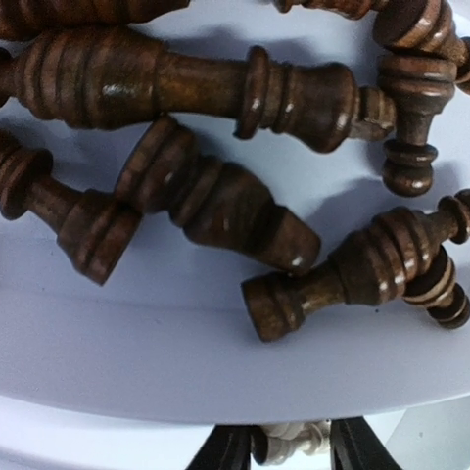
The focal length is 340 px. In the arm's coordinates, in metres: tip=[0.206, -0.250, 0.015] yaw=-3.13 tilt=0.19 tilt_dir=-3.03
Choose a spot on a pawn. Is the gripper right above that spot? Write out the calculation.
Pawn: pixel (222, 206)
Going straight down, the gripper lands at: (290, 414)
Gap right in the image ≈ -0.012 m
Gap up in the image ≈ 0.070 m
Image right, in the arm's axes = (cos(yaw), sin(yaw)) = (cos(-3.13), sin(-3.13)) = (-1.000, -0.012)
Image up, in the arm's axes = (-sin(yaw), cos(yaw)) = (0.012, -1.000)
Move = gap right × image right + gap up × image up = -0.012 × (-1.000, -0.012) + 0.070 × (0.012, -1.000) = (0.013, -0.070) m
Target = tip + move = (0.206, -0.250) + (0.013, -0.070) = (0.219, -0.320) m
Length of the move = √(0.013² + (-0.070)²) = 0.071 m
Lined up (within 0.02 m)? 0.071 ≥ 0.02, so no
